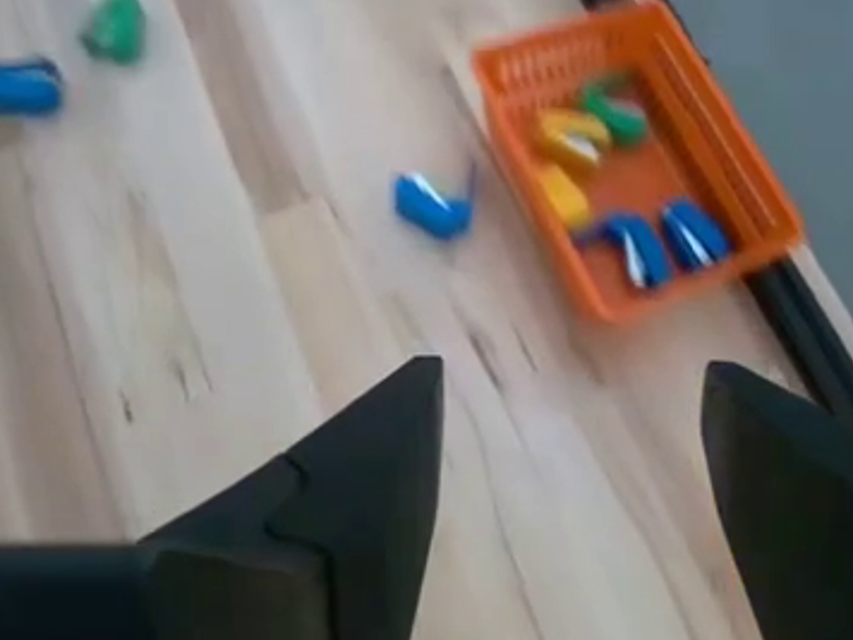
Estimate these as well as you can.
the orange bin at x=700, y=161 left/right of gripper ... right
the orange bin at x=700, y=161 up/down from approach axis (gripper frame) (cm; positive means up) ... -4.2
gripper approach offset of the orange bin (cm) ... 31.1
